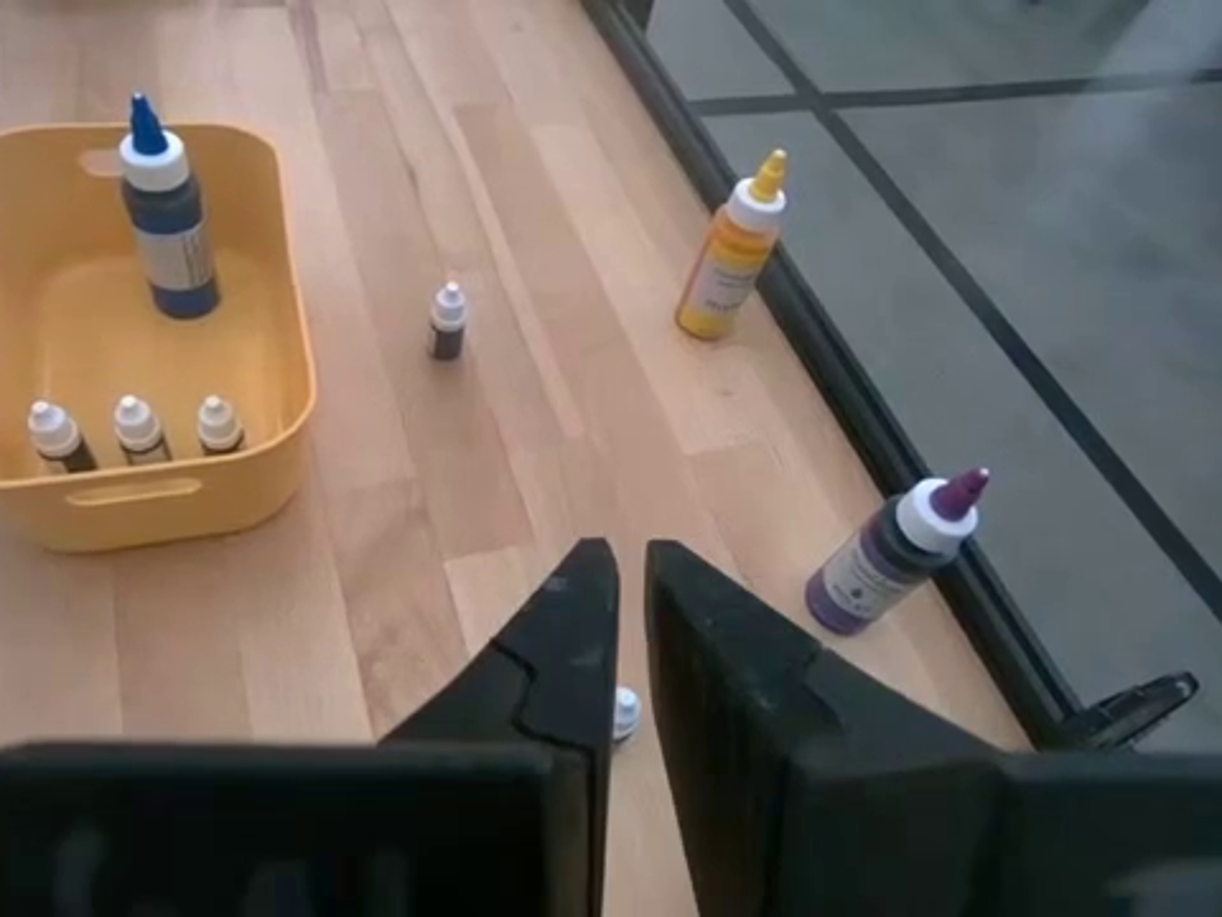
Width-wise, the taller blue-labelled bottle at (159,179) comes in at 3.3 cm.
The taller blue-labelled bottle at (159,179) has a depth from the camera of 37.0 cm.
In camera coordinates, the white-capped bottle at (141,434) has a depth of 35.6 cm.
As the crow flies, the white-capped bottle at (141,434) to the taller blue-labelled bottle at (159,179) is 11.6 cm.
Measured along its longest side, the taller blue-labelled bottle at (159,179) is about 11.4 cm.
